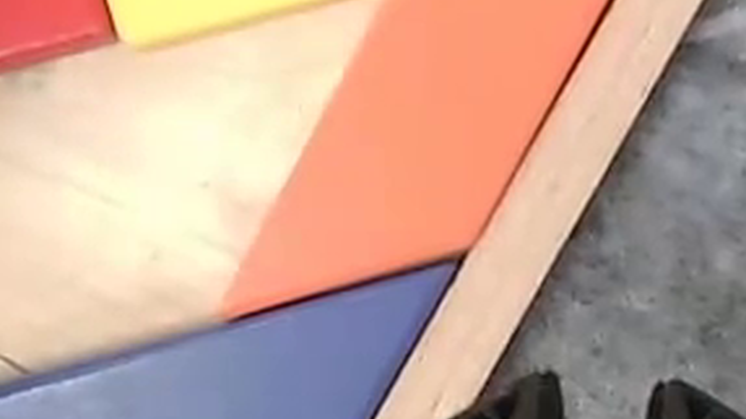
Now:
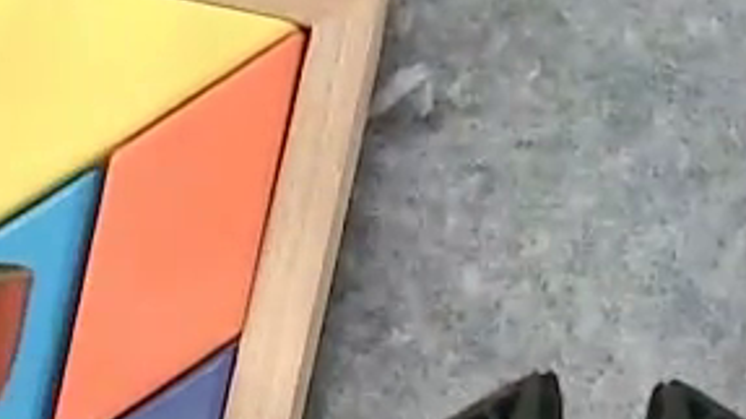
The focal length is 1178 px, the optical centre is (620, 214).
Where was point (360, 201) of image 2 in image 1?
[636, 133]
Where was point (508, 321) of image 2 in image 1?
out of view
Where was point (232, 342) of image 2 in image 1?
[460, 253]
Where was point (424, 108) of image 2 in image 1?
[745, 53]
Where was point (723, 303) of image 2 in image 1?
out of view
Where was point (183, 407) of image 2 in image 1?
[382, 307]
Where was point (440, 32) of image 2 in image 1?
out of view
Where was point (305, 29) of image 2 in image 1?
out of view
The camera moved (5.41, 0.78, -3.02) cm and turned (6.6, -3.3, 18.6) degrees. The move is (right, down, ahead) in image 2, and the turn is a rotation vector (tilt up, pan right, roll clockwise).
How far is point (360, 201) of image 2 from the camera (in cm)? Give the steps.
Match in image 1: (636, 133)
Lens distortion: small
Corrected for the turn = (636, 133) rotated by (-6.6, 3.3, -18.6) degrees = (698, 255)
Shift in x = 698 − 360 = 338 px
Pixels from centre = 698 − 620 = 78 px
Depth = (focal length × move right − pixels from centre × move ahead) ÷ shift = (1178 × 5.41 − 78 × (-3.02)) ÷ 338 = (6372.98 − (-235.56)) ÷ 338 = 6608.54 ÷ 338 = 19.6 cm
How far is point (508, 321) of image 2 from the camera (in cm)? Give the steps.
Match in image 1: out of view, so can't triangulate
Estimated depth ≈ 19.6 cm
